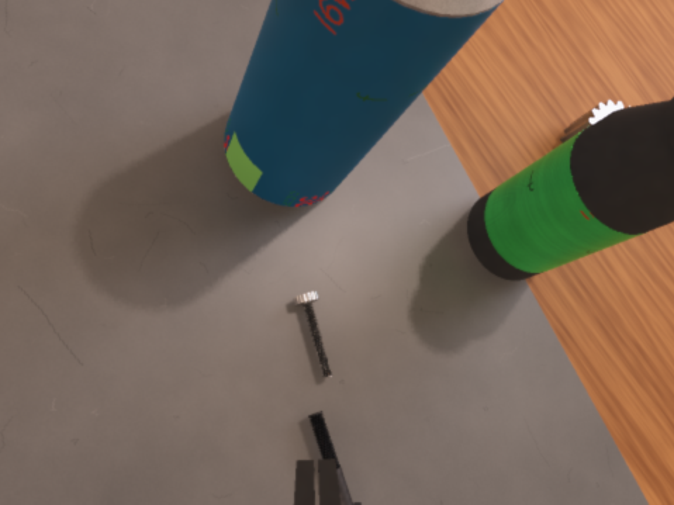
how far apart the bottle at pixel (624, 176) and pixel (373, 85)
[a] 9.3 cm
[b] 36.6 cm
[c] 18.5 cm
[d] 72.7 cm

a

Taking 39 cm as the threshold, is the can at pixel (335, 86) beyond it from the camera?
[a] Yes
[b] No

b

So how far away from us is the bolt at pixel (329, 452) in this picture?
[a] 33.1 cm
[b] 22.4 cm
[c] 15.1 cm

b

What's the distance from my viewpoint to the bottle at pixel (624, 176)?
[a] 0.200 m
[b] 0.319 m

a

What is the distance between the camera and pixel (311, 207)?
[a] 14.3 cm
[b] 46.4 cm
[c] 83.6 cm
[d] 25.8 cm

d

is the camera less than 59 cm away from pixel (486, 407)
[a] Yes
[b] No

a

